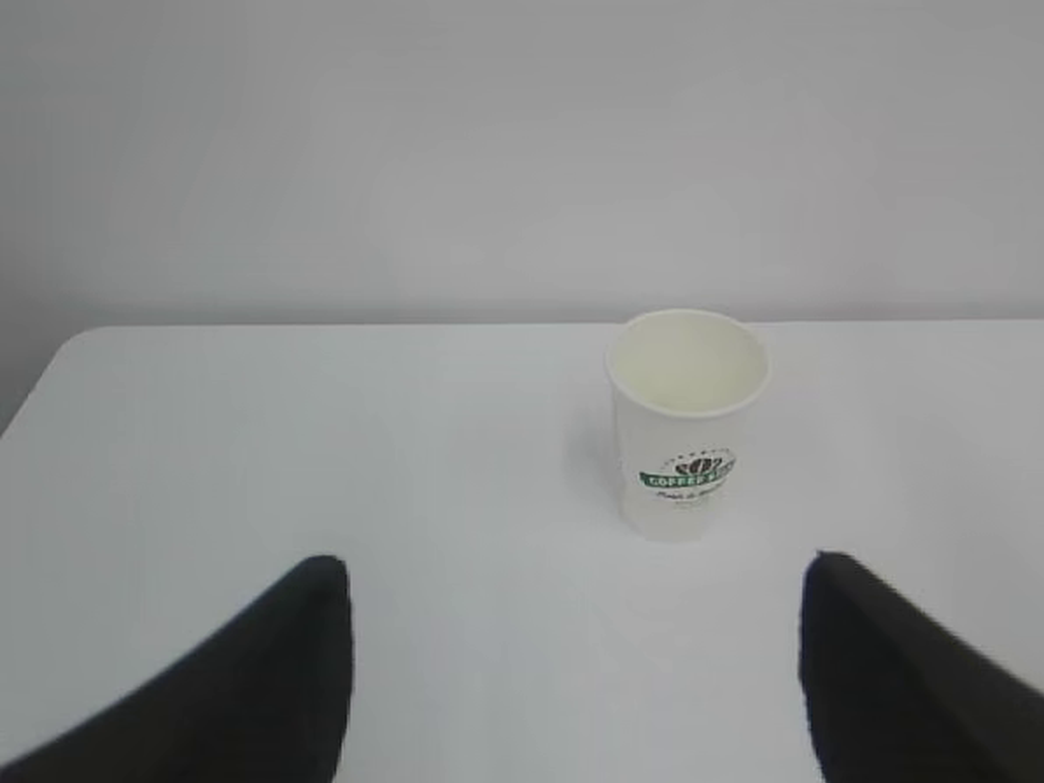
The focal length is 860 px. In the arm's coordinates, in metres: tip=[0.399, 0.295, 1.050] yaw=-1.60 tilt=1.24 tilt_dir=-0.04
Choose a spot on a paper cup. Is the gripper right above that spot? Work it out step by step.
Paper cup: at (687, 421)
Going straight down, the gripper lands: below the picture
Offset right in the picture ≈ 0.068 m
Offset up in the picture ≈ 0.251 m
Picture right, in the arm's axes = (cos(yaw), sin(yaw)) = (cos(-1.60), sin(-1.60)) = (-0.029, -1.000)
Picture up, in the arm's axes = (-sin(yaw), cos(yaw)) = (1.000, -0.029)
Move = offset right × picture right + offset up × picture up = 0.068 × (-0.029, -1.000) + 0.251 × (1.000, -0.029) = (0.249, -0.075) m
New position = tip + move = (0.399, 0.295) + (0.249, -0.075) = (0.648, 0.220) m
Length of the move = √(0.249² + (-0.075)²) = 0.260 m
Lined up (within 0.02 m)? 0.260 ≥ 0.02, so no
